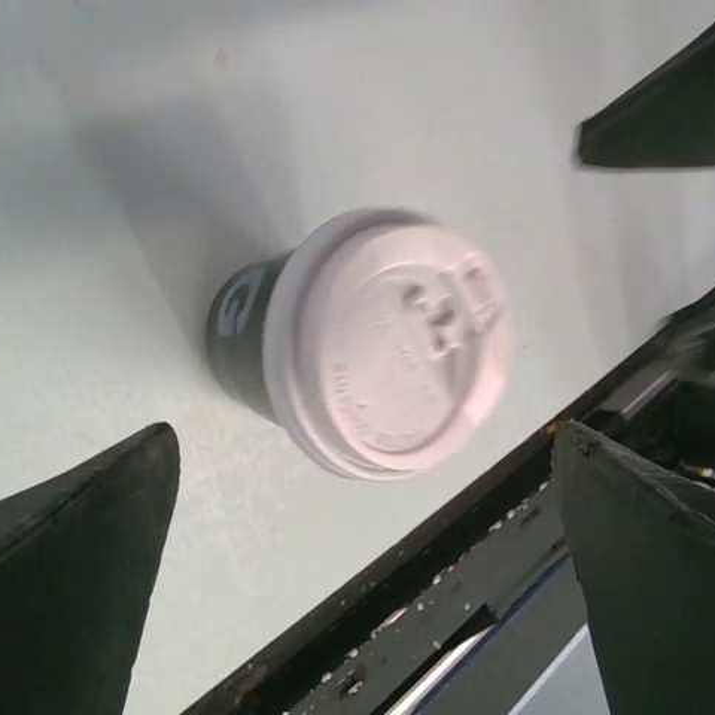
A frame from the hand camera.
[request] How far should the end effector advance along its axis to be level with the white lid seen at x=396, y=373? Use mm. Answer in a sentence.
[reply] Measured along the approach axis, the fingertips are short of the white lid seen at x=396, y=373 by 44 millimetres.
